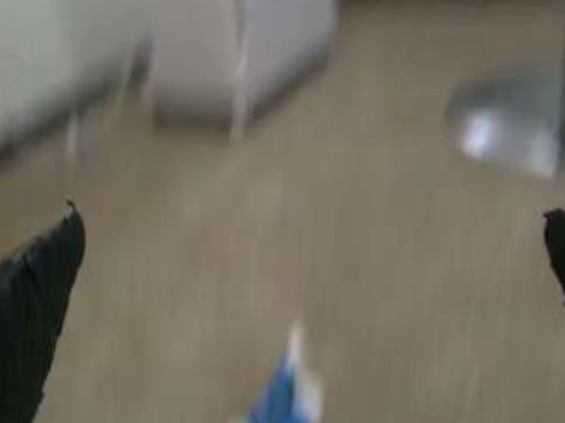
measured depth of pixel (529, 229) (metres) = 0.869
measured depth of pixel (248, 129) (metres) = 1.297
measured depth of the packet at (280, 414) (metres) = 0.610
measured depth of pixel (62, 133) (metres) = 1.414
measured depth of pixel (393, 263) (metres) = 0.844
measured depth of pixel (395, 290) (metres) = 0.795
